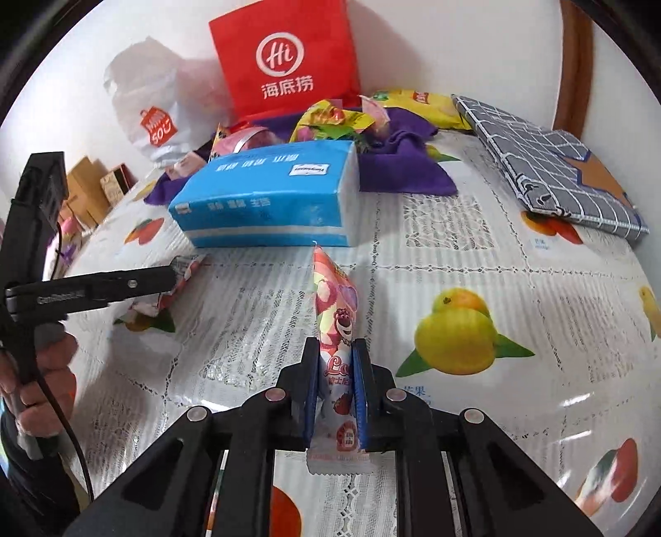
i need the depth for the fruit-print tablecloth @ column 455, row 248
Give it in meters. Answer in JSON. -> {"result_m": 0.178}
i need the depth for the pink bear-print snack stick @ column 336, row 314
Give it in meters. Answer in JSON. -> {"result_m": 0.114}
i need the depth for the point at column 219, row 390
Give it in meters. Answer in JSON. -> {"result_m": 0.130}
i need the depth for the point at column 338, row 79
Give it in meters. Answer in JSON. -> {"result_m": 0.306}
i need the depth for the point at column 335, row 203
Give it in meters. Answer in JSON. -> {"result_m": 0.156}
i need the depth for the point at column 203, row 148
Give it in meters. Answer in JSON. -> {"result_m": 0.354}
